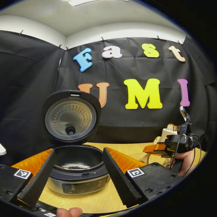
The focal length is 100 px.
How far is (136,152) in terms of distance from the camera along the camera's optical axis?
1.910 feet

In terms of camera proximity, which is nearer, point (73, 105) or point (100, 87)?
point (73, 105)

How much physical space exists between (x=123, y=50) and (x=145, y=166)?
1040mm

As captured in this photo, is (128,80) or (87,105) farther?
(128,80)

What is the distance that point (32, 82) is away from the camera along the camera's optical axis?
66.9 centimetres

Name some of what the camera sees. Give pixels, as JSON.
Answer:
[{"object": "rice cooker", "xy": [77, 168]}, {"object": "wooden table", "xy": [98, 203]}]

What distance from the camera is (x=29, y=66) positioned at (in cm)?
60.0

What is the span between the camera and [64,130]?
32.1 centimetres

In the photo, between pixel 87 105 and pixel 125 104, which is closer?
pixel 87 105

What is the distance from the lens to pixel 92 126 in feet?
1.215

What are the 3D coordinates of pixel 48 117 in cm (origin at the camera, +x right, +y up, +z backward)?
(-19.4, -3.5, -26.8)

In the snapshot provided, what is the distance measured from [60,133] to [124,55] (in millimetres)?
926

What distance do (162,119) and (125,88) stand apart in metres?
0.433

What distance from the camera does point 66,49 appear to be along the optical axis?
1012 mm

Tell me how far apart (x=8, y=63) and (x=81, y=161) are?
3.323 ft

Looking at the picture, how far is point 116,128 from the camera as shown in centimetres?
79.0

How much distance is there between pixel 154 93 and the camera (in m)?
0.729

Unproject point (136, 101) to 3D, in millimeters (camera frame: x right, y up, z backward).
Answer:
(239, 64, -769)
